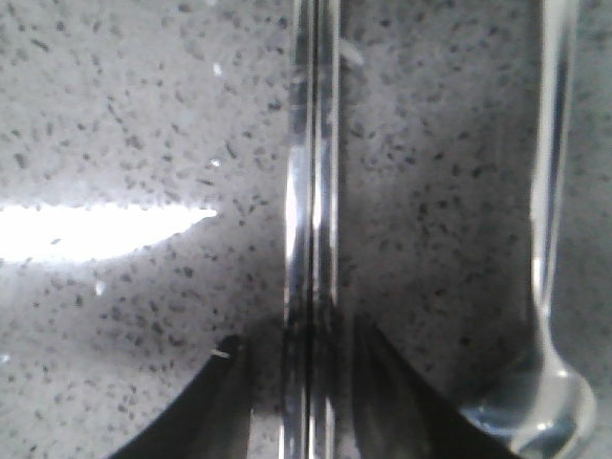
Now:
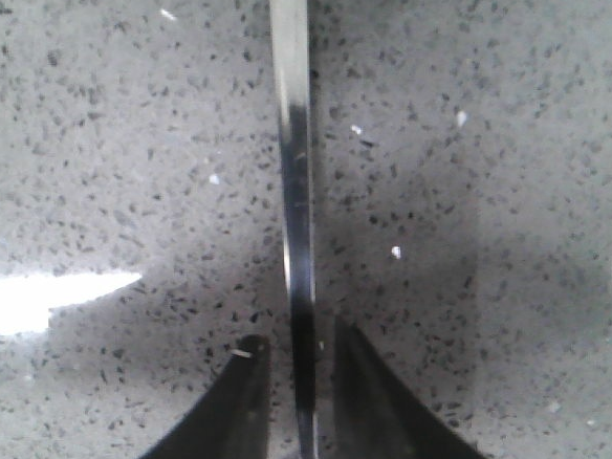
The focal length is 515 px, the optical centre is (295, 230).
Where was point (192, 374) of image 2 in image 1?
[404, 231]
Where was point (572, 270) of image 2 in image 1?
out of view
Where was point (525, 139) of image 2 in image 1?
out of view
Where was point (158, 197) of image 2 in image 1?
[389, 22]
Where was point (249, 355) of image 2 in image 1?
on the gripper
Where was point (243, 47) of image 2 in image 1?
out of view
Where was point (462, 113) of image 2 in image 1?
out of view
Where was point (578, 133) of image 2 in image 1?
out of view
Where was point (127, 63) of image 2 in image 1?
out of view
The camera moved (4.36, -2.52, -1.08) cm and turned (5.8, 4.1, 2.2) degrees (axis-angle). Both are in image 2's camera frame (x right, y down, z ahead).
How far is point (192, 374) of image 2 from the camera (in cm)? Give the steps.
Match in image 1: (404, 231)
Lens distortion: small
Without the rotation = (404, 231) rotated by (-5.8, -4.1, -2.2) degrees = (367, 280)
Disparity in x = 367 - 192 = 175 px
Pixels from centre = 367 - 295 = 72 px
Depth = (focal length × move right - pixels from centre × move ahead) / disparity = (515 × 4.36 - 72 × (-1.08)) / 175 = (2245.4 - (-77.76)) / 175 = 2323.16 / 175 = 13.3 cm
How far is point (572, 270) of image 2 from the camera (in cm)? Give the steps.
Match in image 1: out of view, so can't triangulate
Depth by eye ≈ 14.3 cm
